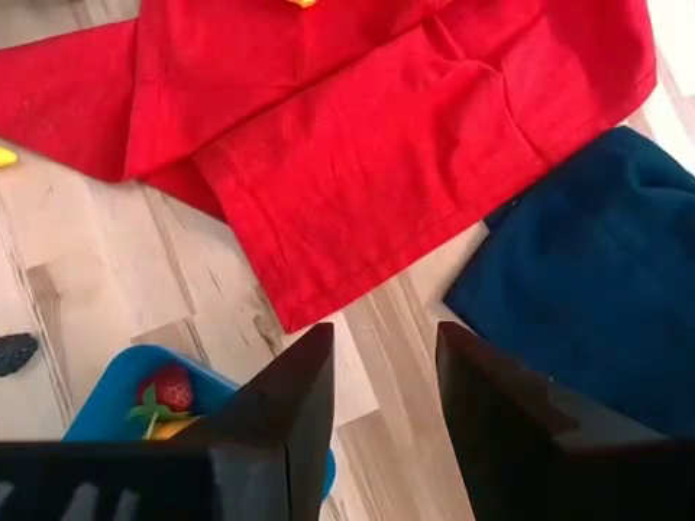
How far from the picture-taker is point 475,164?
33.8cm

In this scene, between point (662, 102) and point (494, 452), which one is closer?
point (494, 452)

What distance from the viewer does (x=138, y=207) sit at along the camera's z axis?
11.83 inches

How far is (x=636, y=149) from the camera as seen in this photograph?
1.124 feet

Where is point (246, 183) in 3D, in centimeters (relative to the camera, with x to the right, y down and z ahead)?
(-6.5, -5.0, 30.1)

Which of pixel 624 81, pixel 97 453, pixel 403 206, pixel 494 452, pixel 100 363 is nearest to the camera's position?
pixel 97 453

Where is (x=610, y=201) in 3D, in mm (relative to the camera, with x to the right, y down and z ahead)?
(193, -43, 342)

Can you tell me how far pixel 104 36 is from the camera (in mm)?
303

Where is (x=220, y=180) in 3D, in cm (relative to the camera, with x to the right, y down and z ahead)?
(-8.0, -5.1, 29.4)

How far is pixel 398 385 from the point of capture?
12.31 inches

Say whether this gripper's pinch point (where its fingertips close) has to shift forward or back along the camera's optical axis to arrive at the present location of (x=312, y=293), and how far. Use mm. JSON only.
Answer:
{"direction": "forward", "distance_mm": 201}

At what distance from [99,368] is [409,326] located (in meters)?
0.198

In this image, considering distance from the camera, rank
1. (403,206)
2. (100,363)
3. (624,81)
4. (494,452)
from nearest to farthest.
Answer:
1. (494,452)
2. (100,363)
3. (403,206)
4. (624,81)

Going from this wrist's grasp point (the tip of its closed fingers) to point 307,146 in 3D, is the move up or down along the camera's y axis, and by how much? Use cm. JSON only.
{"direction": "up", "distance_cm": 9.3}

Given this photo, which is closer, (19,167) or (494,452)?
(494,452)

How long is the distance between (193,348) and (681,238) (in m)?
0.359

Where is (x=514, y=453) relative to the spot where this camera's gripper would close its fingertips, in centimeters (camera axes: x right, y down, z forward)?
(1.3, 0.9, -4.3)

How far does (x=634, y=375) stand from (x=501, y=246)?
137mm

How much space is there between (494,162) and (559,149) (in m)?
0.054

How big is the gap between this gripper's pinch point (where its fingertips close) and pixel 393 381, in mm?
214

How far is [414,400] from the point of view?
313 millimetres

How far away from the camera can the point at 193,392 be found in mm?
284

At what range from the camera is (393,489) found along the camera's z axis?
304 millimetres

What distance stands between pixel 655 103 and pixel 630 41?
0.189 ft

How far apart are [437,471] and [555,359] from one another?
114 mm

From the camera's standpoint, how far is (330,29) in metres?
0.332

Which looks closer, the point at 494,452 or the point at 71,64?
the point at 494,452
